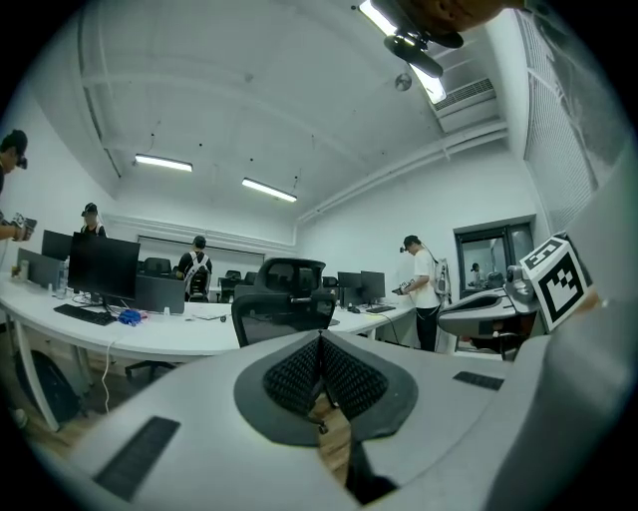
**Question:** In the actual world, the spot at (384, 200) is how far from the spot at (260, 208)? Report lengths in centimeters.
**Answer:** 325.9

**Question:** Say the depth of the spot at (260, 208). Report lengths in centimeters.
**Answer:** 405.9

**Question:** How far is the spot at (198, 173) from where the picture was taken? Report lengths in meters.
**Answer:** 2.810

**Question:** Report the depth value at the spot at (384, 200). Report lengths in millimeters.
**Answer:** 2623

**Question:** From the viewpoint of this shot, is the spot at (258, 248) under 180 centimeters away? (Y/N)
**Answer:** N.

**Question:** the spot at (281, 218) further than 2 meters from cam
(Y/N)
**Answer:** Y.

